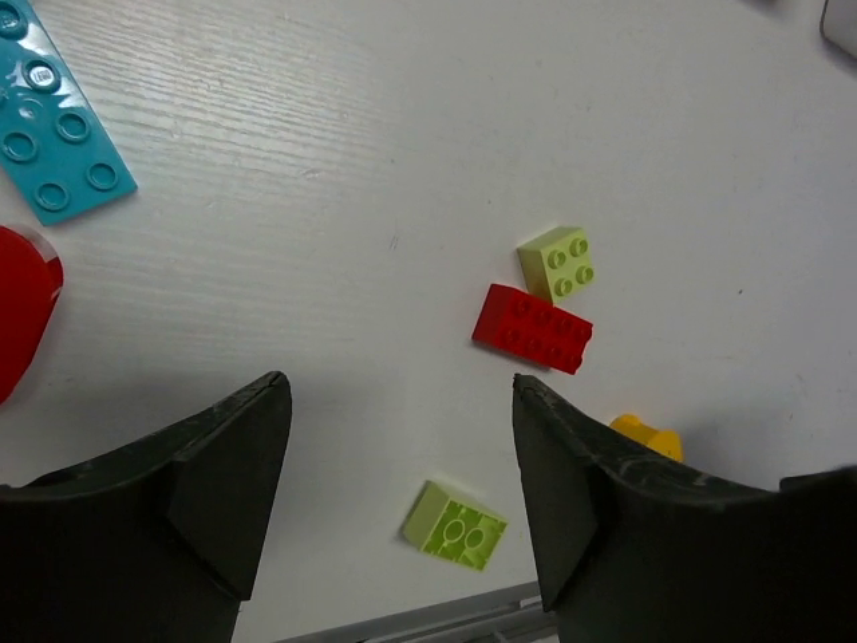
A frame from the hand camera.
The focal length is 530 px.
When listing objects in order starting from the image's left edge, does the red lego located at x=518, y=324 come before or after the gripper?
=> after
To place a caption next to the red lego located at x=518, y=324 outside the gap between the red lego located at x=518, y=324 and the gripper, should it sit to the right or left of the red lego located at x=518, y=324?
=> right
